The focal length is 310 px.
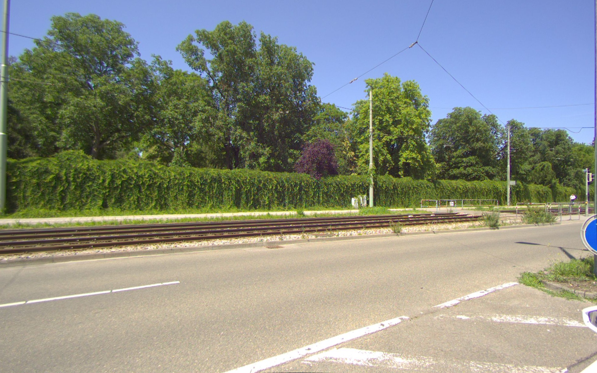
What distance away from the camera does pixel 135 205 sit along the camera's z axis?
60.0ft

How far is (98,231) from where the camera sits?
11.1 m

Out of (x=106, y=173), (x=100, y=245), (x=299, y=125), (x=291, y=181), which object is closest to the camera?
(x=100, y=245)

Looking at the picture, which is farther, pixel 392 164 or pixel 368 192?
pixel 392 164

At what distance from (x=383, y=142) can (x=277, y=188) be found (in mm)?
17952

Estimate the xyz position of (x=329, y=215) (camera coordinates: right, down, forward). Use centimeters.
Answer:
(179, 161, 1946)

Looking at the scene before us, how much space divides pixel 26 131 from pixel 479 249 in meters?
47.8

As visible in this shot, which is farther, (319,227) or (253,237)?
(319,227)

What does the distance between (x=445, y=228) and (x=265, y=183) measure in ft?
44.5

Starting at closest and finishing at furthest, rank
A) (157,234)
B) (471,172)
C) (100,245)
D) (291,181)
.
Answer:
(100,245) < (157,234) < (291,181) < (471,172)

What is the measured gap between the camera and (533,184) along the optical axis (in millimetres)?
47305

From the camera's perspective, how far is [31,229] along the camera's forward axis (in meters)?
11.2

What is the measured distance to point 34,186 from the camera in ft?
51.9

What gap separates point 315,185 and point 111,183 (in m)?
14.4

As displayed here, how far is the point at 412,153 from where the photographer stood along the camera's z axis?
103ft

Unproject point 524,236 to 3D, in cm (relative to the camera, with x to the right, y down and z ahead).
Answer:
(786, 160, 1077)

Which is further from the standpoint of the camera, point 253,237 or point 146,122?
point 146,122

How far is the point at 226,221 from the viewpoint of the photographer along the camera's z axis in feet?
49.9

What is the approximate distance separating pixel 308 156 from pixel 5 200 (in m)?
18.6

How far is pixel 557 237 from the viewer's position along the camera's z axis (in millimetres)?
10236

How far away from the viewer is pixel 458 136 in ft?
159

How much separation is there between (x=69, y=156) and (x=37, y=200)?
2.66 metres

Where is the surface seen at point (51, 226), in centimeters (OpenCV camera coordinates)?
(-991, 145, 1215)
